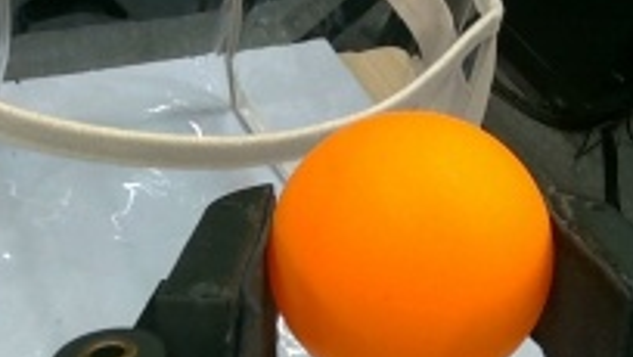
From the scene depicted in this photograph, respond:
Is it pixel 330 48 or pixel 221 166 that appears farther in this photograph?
pixel 330 48

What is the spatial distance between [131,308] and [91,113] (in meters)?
0.153

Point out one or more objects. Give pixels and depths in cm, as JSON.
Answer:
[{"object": "ball", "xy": [408, 253], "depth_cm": 8.2}]

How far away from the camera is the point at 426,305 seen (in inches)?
3.19

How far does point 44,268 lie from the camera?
373 millimetres

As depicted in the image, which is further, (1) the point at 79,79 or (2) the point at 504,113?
(2) the point at 504,113

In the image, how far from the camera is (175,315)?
0.071 meters

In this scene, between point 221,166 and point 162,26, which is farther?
point 162,26

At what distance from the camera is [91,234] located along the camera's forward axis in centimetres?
39.5

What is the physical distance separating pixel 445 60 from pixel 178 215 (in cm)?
24.3

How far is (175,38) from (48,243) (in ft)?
0.554

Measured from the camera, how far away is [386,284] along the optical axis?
0.269 ft

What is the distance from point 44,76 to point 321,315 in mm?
432

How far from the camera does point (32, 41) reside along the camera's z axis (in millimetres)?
419

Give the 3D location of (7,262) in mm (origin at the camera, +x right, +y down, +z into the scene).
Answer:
(-166, 46, 371)

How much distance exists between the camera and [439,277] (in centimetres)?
8.1

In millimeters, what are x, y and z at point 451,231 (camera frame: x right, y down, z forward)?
(17, 7, 82)

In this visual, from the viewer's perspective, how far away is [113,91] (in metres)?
0.476
